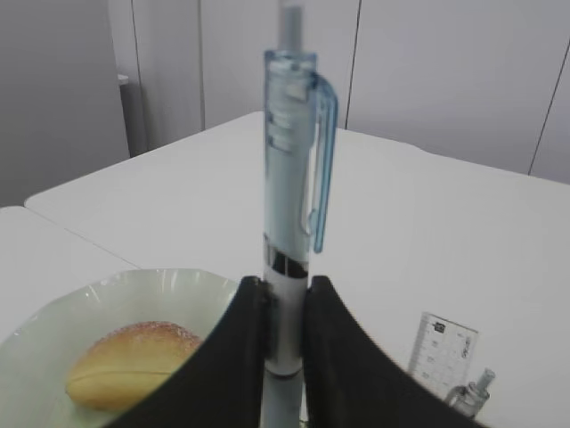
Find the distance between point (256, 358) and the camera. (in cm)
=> 8.3 cm
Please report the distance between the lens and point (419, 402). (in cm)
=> 6.5 cm
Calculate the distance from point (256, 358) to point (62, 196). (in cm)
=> 69.4 cm
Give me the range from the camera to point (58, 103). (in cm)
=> 118.9 cm
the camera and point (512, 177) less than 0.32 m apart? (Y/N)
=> N
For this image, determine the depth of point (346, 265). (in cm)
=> 54.0 cm
